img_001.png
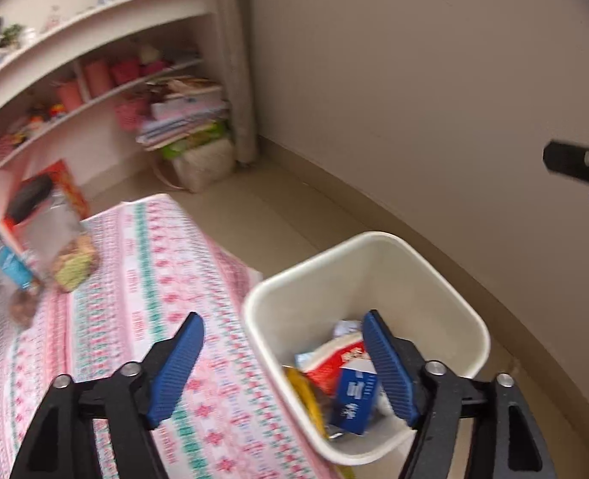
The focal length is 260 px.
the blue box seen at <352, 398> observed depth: 11.9 in
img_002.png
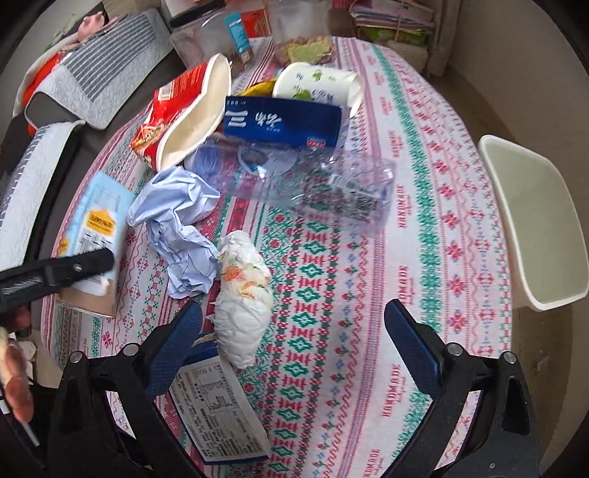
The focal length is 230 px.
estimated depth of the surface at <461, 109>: 22.0 in
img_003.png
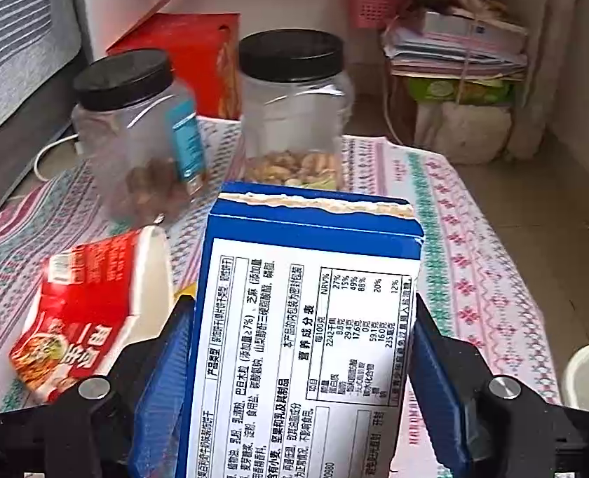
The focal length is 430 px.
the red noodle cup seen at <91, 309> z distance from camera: 10.1 in
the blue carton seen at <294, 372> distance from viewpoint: 3.9 in
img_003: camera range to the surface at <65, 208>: 17.9 in
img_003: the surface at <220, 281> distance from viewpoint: 4.2 in
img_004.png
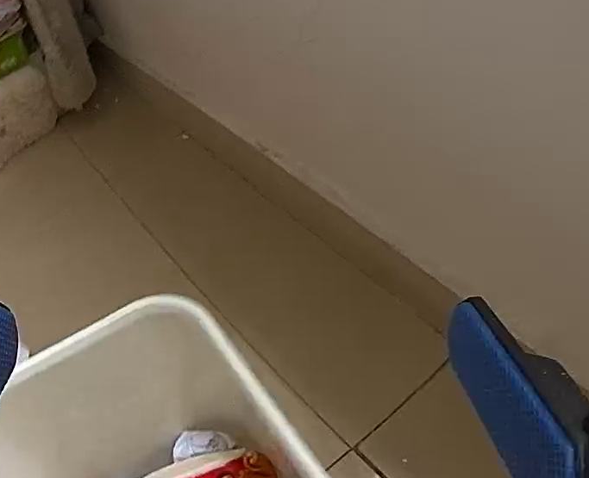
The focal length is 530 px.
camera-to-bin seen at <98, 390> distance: 14.9 in
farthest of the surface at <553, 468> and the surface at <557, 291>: the surface at <557, 291>
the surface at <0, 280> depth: 29.0 in
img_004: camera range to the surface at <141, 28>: 30.8 in
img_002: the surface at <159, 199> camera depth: 5.1 in
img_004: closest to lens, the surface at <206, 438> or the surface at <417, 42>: the surface at <417, 42>
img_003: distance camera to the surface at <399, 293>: 4.1 in
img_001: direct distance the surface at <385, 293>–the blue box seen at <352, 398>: 6.4 in
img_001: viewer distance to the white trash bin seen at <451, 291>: 10.4 in
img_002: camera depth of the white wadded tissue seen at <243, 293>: 5.2 in
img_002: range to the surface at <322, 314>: 5.8 in
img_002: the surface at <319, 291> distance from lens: 6.0 in
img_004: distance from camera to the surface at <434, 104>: 15.9 in
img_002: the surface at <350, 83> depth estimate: 6.7 in
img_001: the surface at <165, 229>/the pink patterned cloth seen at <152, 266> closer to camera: the pink patterned cloth seen at <152, 266>
